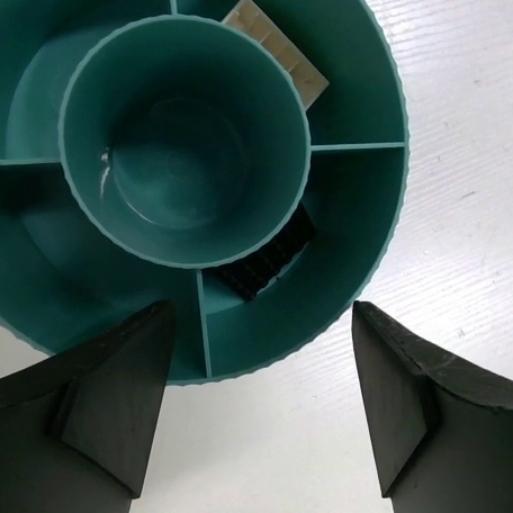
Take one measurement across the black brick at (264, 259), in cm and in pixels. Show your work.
Actual size ≈ 4.9 cm
Edges: (226, 285), (313, 227)
Size in pixels = √((313 − 226)² + (285 − 227)²) = 105 px
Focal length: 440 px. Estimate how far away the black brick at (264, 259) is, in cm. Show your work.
Depth = focal length × actual size / size in pixels = 440 × 4.9 / 105 = 20.5 cm
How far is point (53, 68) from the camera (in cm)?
17.5
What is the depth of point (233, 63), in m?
0.130
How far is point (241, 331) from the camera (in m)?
0.179
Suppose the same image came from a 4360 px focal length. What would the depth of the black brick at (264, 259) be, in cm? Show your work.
Depth = focal length × actual size / size in pixels = 4360 × 4.9 / 105 = 203.5 cm
